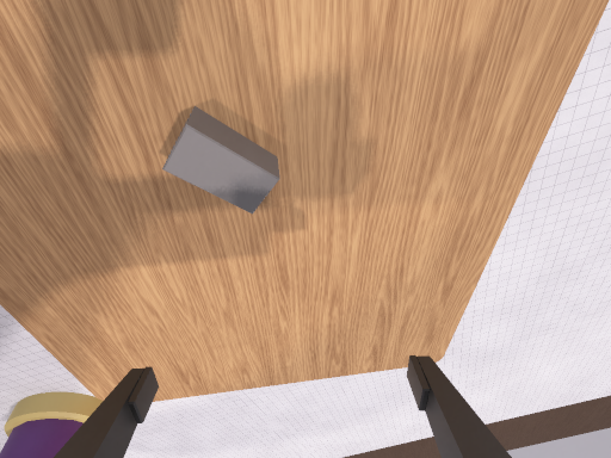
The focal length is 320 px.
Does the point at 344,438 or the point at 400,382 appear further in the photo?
the point at 344,438

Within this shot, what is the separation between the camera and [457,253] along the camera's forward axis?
24.6cm

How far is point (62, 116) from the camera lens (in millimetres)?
151

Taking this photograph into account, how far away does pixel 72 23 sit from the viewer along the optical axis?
0.426ft

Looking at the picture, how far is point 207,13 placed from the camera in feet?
0.44

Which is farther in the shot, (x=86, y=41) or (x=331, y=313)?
(x=331, y=313)

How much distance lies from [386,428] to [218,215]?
1.468 ft

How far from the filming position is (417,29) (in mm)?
146

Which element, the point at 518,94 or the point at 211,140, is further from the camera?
the point at 518,94

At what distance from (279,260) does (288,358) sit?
13.5 centimetres

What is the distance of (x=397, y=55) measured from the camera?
0.498ft

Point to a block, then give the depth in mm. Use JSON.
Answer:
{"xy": [222, 162], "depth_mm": 148}

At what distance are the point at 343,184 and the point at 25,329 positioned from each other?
0.865 ft

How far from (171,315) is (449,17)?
10.28 inches

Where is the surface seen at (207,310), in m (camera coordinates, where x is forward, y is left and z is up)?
(0.253, 0.078, -0.065)

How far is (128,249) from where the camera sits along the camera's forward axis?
0.675 ft

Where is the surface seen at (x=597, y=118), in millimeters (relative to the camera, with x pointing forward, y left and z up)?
(187, -172, 65)

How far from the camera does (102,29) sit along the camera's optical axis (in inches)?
5.20
